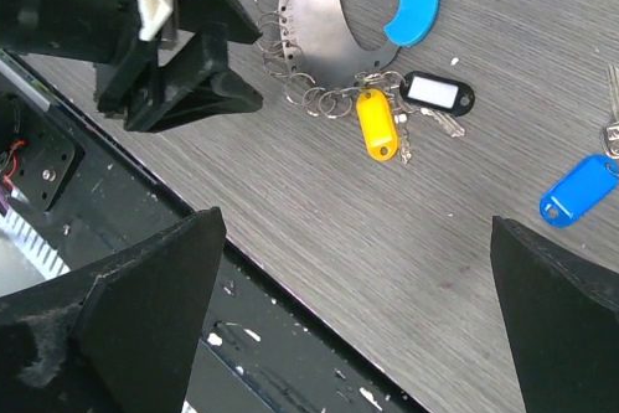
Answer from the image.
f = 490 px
Operator: Would you mind estimating how wide the yellow tag located at (374, 108) is?
A. 21 mm B. 38 mm
Robot: A. 21 mm
Operator: Measure longest side of the yellow tag located at (374, 108).
A. 28 mm B. 49 mm C. 16 mm D. 9 mm
Robot: B. 49 mm
Operator: What's the blue-tagged key located at (593, 179)'s width?
A. 45 mm B. 22 mm
Robot: B. 22 mm
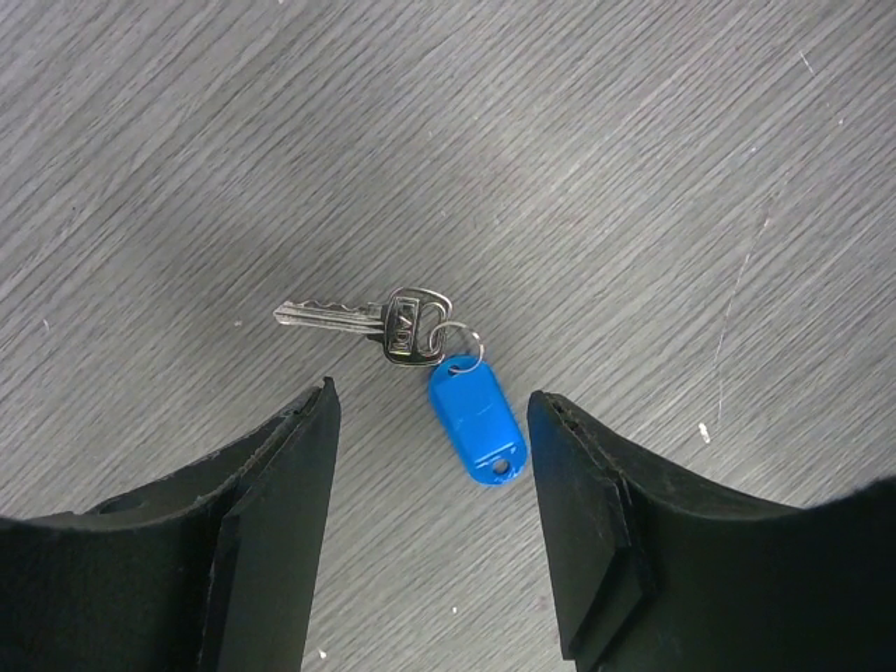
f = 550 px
Operator: Would you mind estimating how wide the blue tag located at (471, 405) is?
A. 43 mm B. 22 mm
Robot: B. 22 mm
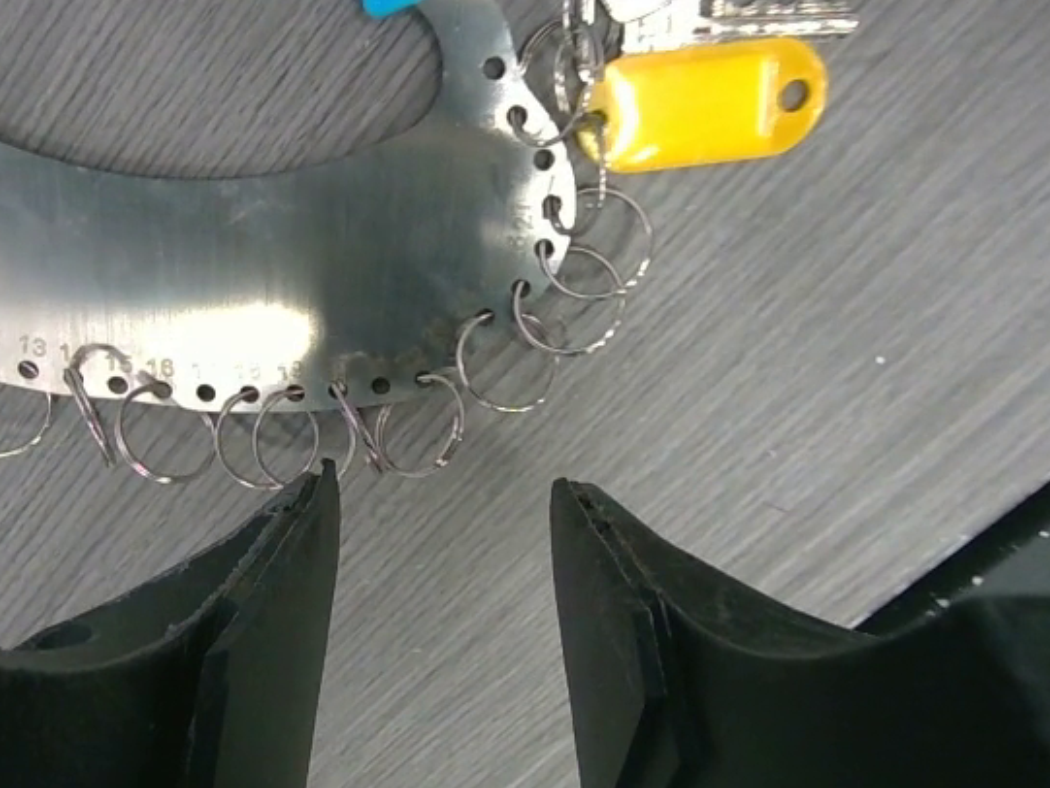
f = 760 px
Operator: Would you mind estimating how wide the yellow-tagged key located at (742, 99) is?
A. 22 mm B. 91 mm C. 44 mm D. 11 mm
Robot: A. 22 mm
